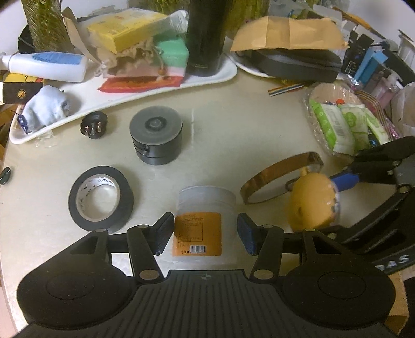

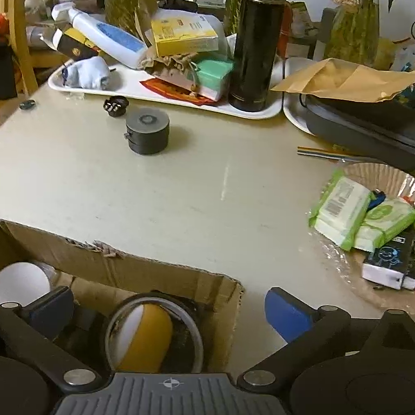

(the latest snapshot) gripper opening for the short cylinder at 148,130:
56 millimetres
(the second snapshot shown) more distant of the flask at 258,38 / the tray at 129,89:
The tray
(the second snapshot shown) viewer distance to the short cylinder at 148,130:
380 millimetres
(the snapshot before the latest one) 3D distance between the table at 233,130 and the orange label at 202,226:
165 millimetres
